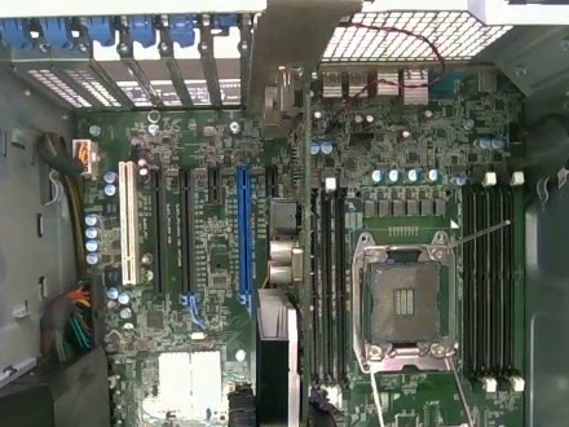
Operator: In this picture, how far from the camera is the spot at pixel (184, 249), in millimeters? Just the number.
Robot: 363
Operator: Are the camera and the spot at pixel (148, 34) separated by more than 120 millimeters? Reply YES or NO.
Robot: YES
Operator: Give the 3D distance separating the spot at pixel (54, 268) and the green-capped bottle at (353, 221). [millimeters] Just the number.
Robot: green-capped bottle not visible
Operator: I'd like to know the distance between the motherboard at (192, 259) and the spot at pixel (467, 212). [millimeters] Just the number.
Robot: 203
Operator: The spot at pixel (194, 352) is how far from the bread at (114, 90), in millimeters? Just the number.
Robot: not found
